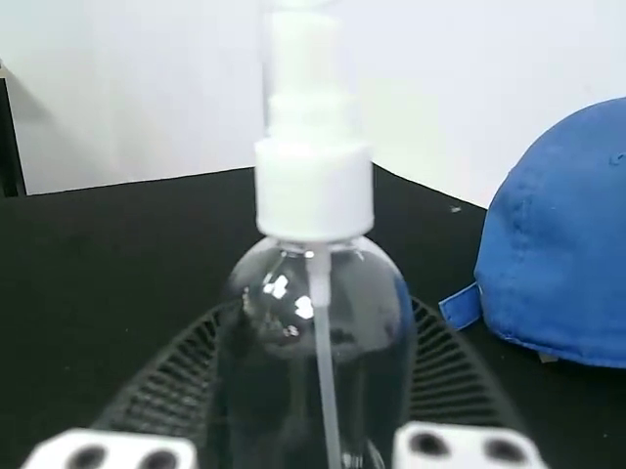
Question: The spot at <109, 357> or the spot at <222, 253>, which one's closer?
Answer: spot at <109, 357>

Question: Hey, which is nearer the camera, the spot at <536, 371> or the spot at <40, 273>?
Answer: spot at <536, 371>

Question: From this vantage point, how far off is the spot at <604, 210> in centimetres? Just the number.
Answer: 18.7

Question: How far does the camera sit from the spot at <78, 251> in centimetres? Just the number.
Answer: 26.4

Question: Estimate the camera's range to the spot at <64, 235>. Measure in centimetres. Just the number.
Answer: 27.8

